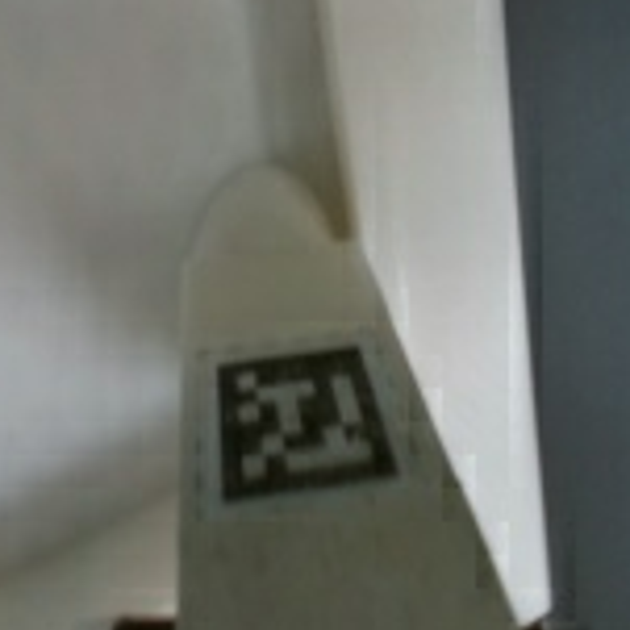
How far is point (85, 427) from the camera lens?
0.14 metres

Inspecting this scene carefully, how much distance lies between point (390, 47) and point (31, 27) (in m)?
0.07

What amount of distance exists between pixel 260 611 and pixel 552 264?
0.11 metres

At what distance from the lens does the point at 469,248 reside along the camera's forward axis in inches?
4.56

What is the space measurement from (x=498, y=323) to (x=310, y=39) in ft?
0.16

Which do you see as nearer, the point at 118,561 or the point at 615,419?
the point at 118,561

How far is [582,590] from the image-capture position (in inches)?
6.77

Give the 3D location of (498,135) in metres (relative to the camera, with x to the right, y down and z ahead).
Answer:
(0.031, -0.017, 0.112)

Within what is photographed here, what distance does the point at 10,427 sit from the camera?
0.14 metres

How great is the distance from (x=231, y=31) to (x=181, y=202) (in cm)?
2.3

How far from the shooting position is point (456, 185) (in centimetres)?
11.3

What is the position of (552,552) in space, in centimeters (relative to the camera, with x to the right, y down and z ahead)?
(5.9, 3.3, 16.8)

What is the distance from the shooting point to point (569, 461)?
163mm

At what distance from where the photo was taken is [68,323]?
14.0cm

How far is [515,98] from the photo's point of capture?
5.56 inches

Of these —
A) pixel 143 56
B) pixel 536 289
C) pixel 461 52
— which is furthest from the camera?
pixel 536 289

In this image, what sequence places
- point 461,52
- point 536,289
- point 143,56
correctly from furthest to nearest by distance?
point 536,289 > point 143,56 > point 461,52

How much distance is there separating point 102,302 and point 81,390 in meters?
0.01

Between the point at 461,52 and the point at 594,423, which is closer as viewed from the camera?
the point at 461,52

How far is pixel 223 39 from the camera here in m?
0.13

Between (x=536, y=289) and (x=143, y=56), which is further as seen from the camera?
(x=536, y=289)

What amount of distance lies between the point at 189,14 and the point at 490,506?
0.08m

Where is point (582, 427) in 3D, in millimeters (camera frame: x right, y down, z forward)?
(63, 15, 161)
